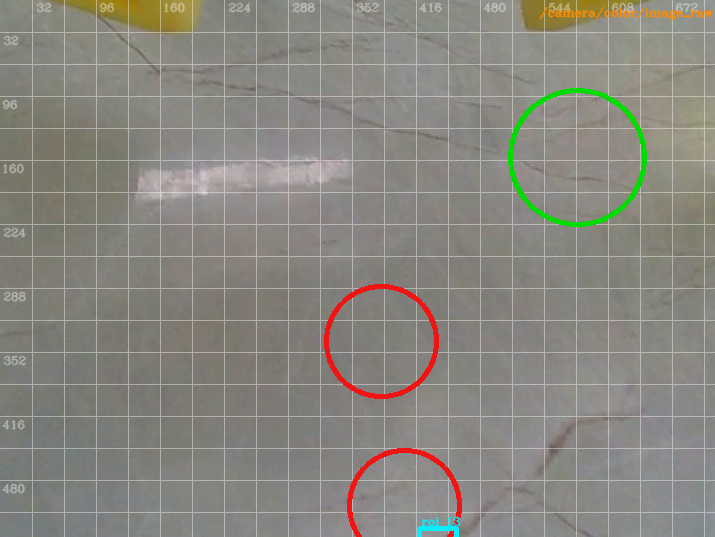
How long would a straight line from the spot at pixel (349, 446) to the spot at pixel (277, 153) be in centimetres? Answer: 4.8
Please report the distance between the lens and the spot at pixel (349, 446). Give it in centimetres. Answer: 10.0
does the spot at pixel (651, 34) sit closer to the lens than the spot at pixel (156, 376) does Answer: no
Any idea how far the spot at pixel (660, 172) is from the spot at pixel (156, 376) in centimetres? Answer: 12.6
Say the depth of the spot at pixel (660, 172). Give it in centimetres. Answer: 16.3
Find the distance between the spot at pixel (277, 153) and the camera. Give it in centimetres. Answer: 11.6
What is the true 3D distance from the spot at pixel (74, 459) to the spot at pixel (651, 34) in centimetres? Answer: 17.7
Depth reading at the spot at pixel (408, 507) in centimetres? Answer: 10.0
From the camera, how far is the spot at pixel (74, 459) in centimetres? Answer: 8.4
